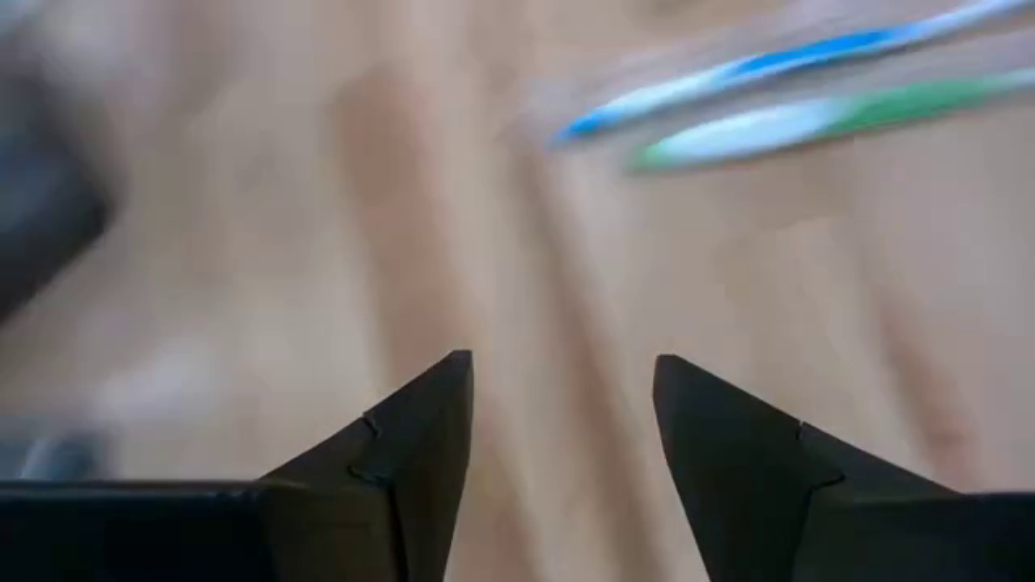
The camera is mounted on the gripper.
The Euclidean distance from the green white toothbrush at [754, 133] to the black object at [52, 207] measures 0.30m.
